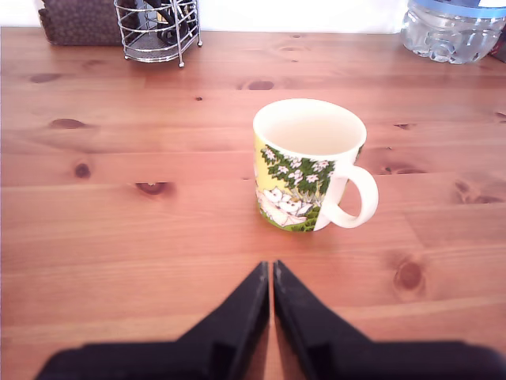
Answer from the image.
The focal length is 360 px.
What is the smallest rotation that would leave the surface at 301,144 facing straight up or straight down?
76 degrees

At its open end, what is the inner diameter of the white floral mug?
0.086 metres

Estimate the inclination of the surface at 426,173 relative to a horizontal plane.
0 degrees

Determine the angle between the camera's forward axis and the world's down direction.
48 degrees

